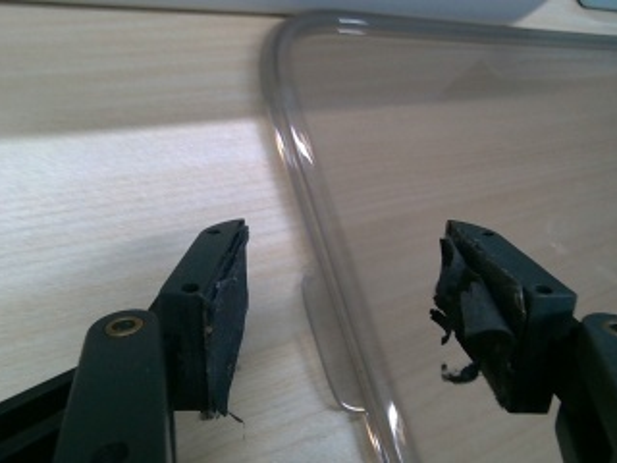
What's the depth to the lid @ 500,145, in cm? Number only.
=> 19.0
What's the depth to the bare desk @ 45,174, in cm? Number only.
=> 11.1
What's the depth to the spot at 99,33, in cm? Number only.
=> 13.0
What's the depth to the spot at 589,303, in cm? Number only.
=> 17.8
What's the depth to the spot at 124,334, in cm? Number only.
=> 6.4
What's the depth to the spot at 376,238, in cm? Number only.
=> 14.5
